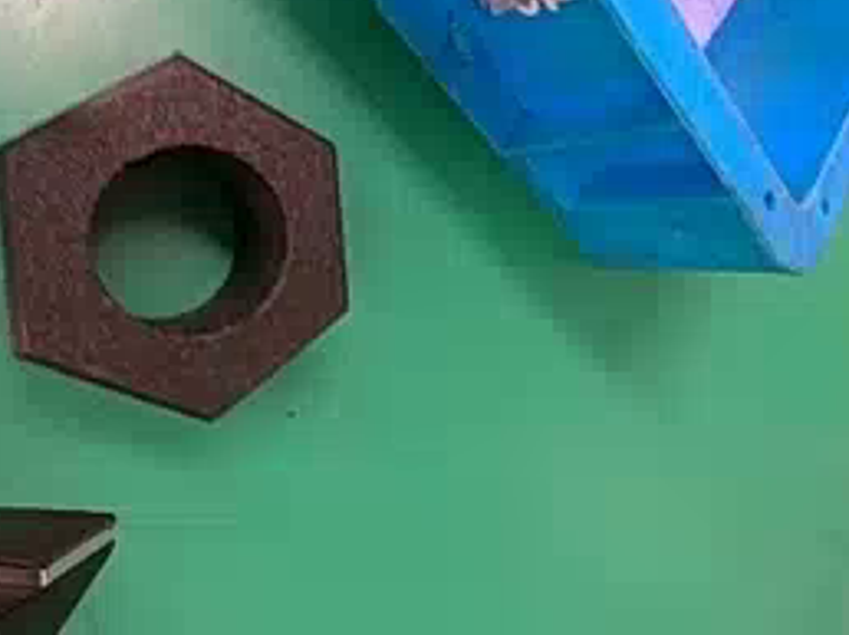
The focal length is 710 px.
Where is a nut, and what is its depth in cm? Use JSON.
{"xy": [51, 231], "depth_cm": 16.6}
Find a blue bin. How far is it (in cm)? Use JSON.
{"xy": [587, 156], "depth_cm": 27.2}
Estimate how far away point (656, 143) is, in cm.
24.4
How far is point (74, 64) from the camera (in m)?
0.215
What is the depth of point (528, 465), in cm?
31.4
